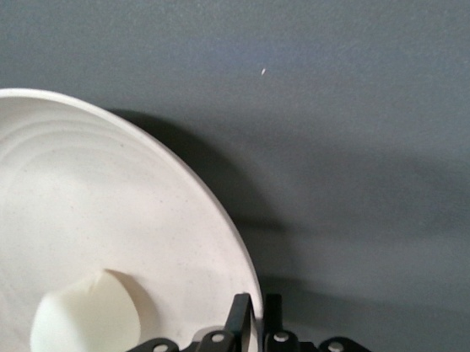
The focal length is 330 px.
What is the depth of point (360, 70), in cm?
12.7
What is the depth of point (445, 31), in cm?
11.7
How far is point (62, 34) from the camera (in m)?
0.144
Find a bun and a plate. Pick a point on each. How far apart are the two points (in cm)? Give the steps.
Bun: pixel (85, 323), depth ≈ 16.9 cm
Plate: pixel (110, 202), depth ≈ 16.3 cm
Offset in the image plane ≈ 6.6 cm
Depth offset = 16.9 - 16.3 = 0.6 cm
Straight-line distance = sqrt(offset in the image plane^2 + depth offset^2) = sqrt(6.6^2 + 0.6^2) = 6.6 cm
